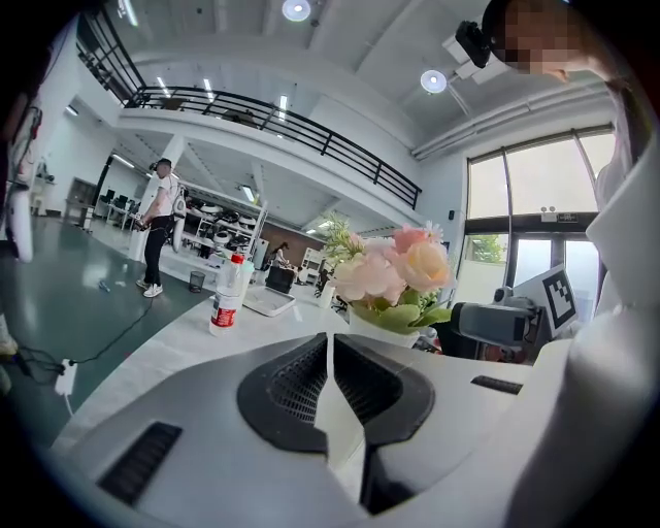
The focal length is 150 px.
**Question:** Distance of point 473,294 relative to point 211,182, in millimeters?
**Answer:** 6756 mm.

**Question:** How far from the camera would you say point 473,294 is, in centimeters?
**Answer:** 219.6 cm.

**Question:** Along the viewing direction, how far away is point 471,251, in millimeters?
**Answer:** 2456 mm.

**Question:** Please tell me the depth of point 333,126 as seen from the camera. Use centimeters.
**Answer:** 287.1 cm.

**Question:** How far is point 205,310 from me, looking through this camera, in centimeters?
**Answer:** 43.6 cm.

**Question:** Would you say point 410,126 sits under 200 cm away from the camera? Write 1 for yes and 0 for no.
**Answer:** 0

